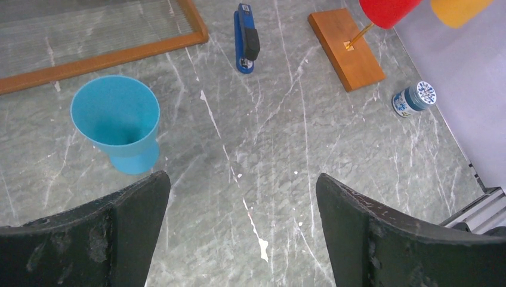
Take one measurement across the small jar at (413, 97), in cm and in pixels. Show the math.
True span ≈ 6.2 cm
Edge pixels: (408, 87), (420, 111)
Span in pixels = √((420 - 408)² + (111 - 87)²) = 27 px
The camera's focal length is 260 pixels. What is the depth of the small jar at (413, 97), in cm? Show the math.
Depth = focal length × true span / span in pixels = 260 × 6.2 / 27 = 59.7 cm
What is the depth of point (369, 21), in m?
0.709
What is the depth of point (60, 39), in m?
0.433
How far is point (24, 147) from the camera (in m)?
0.373
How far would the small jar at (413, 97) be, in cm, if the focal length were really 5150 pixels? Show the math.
Depth = focal length × true span / span in pixels = 5150 × 6.2 / 27 = 1182.6 cm
